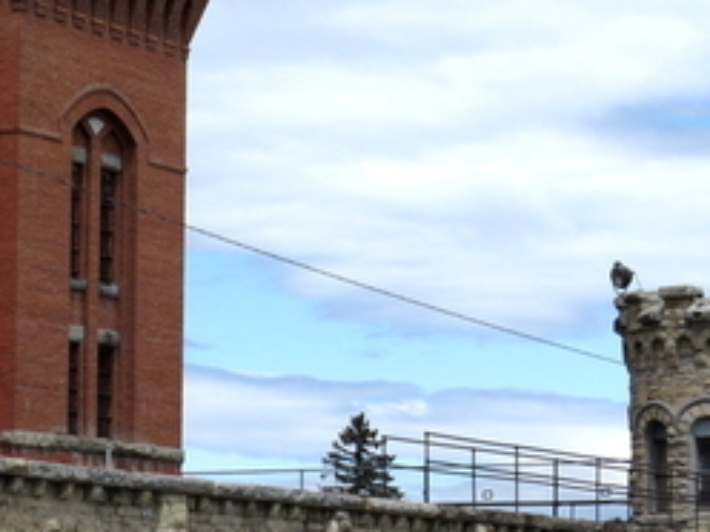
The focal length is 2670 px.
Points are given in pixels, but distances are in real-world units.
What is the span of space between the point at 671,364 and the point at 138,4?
10994 mm

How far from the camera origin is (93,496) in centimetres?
2935

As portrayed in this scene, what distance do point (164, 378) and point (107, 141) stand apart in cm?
414

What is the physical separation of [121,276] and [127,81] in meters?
3.24

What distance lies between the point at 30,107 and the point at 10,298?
10.1 ft

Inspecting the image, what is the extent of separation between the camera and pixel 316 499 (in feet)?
108

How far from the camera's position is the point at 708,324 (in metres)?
45.6

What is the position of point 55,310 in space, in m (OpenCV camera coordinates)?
(-4.77, 0.70, 42.46)

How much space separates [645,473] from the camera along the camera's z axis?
44796mm

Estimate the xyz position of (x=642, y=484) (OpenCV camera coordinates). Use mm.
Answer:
(4901, 3737, 45759)

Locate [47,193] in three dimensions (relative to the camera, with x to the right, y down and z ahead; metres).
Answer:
(-4.89, -1.16, 42.35)

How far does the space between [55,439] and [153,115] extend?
249 inches

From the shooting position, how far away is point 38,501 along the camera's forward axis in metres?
28.5

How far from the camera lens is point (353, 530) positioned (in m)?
34.0

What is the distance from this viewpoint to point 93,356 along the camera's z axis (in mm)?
43400

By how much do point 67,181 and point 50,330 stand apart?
2445 mm

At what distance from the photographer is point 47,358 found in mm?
42176

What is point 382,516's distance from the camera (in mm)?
34656
